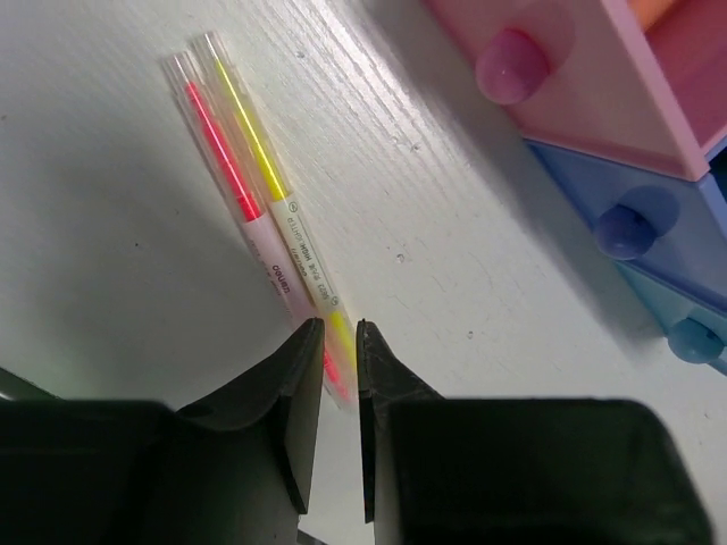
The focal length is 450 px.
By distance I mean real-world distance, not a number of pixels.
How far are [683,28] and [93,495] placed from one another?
0.18m

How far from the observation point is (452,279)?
7.41 inches

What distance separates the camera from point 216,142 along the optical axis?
14.3 centimetres

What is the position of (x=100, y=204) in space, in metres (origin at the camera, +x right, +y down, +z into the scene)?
(-0.083, -0.024, 0.145)

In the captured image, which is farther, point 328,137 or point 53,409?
point 328,137

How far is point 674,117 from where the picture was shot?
9.3 cm

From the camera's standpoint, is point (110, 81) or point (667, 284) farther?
point (667, 284)

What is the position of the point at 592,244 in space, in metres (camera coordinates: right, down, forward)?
(0.105, -0.014, 0.197)

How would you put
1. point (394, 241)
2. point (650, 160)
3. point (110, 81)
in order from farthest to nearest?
point (394, 241)
point (110, 81)
point (650, 160)

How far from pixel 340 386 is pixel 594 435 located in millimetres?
171

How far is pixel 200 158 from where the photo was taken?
14.6cm

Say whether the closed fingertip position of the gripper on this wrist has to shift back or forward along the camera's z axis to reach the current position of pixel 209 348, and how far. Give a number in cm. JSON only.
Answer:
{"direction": "forward", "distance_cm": 2.6}

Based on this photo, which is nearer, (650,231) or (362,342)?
(362,342)

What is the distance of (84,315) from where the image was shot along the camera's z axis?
6.26 inches

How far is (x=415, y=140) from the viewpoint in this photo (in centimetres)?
16.0

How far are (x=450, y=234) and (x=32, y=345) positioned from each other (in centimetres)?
16.2

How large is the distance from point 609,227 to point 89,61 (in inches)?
6.80

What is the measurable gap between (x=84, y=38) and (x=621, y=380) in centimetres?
28.0

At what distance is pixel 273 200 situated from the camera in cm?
15.4

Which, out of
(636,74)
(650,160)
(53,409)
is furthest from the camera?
(650,160)

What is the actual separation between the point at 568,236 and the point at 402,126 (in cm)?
9.1

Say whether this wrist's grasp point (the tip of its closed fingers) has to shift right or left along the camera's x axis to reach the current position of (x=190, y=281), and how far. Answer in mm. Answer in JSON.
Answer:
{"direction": "left", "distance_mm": 55}

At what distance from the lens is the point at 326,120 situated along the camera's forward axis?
150mm

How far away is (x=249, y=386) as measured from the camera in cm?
8.6

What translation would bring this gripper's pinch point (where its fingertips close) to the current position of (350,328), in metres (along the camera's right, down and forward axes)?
(0.003, 0.005, 0.035)

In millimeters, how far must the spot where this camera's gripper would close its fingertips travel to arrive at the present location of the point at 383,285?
39

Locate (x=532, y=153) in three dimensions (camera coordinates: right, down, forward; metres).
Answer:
(0.069, -0.048, 0.172)
